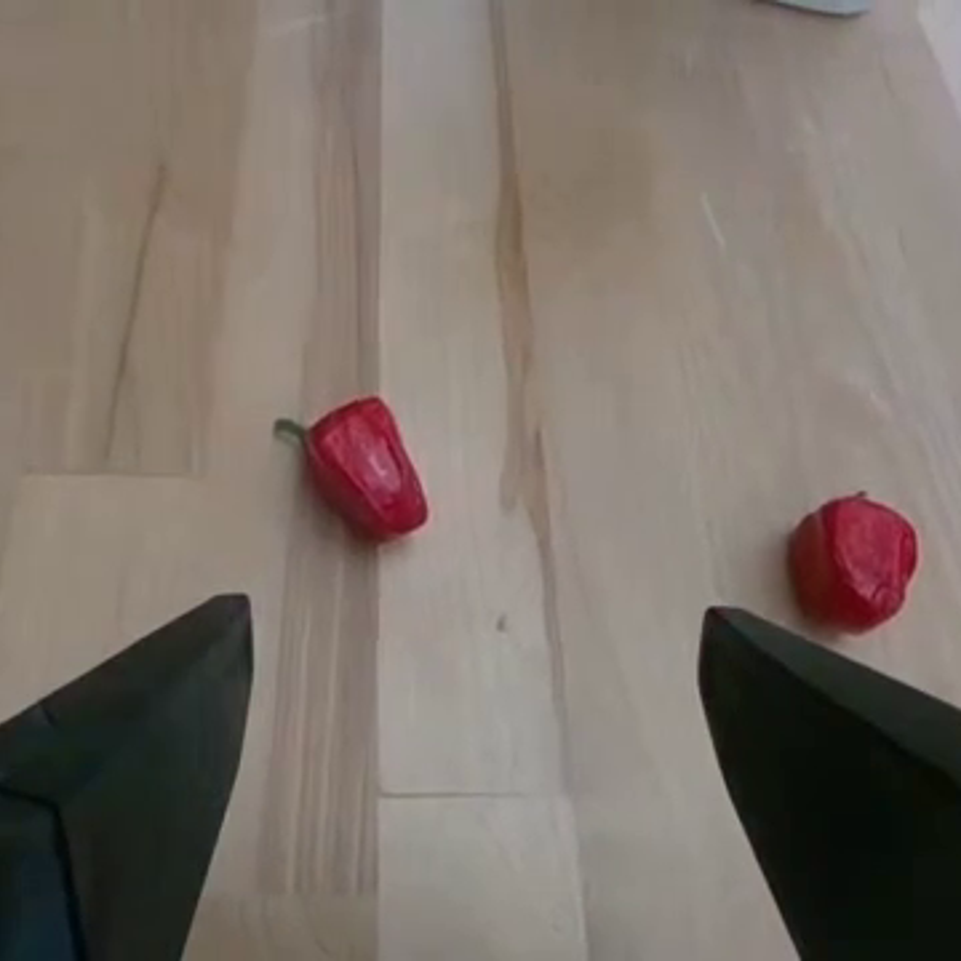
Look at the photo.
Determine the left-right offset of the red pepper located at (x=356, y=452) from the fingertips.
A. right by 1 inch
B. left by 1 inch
B.

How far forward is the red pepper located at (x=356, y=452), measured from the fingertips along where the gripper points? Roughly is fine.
4 inches.

